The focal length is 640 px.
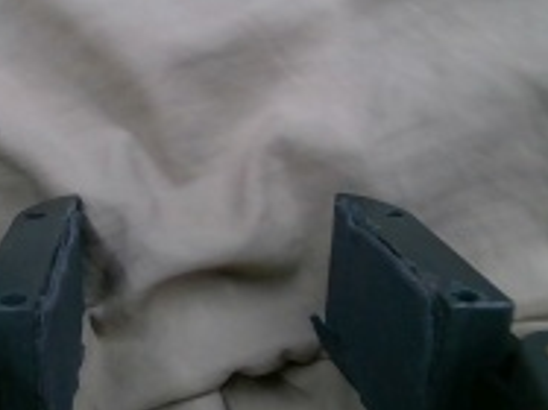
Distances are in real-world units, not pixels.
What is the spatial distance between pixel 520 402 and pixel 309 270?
0.055 meters

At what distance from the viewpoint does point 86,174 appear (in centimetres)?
12.2

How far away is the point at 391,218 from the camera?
97mm

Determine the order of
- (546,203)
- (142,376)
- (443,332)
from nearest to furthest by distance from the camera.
(443,332) → (142,376) → (546,203)

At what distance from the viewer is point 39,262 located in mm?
78

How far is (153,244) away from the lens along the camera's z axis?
113 millimetres

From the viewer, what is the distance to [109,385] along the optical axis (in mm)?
106

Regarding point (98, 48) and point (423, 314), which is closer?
point (423, 314)

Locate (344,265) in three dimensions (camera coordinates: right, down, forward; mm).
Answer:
(10, 9, 99)

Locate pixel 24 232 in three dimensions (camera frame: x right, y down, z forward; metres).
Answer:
(-0.036, 0.004, 0.087)

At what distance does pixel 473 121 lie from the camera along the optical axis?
0.429ft

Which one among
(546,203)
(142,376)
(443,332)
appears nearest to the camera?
(443,332)

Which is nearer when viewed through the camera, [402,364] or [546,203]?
[402,364]

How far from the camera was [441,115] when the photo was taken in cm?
13.1

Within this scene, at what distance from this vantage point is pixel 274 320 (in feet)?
0.377

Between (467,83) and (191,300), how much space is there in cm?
7.0

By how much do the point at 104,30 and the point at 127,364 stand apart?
0.077 metres

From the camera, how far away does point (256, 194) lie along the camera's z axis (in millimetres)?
121

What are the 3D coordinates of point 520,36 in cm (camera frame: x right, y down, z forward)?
(4.9, -3.5, 14.2)

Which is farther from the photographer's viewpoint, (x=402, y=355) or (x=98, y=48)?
(x=98, y=48)

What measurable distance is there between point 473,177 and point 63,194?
78mm

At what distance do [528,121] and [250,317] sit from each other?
66mm

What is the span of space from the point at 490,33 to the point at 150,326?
0.093 meters
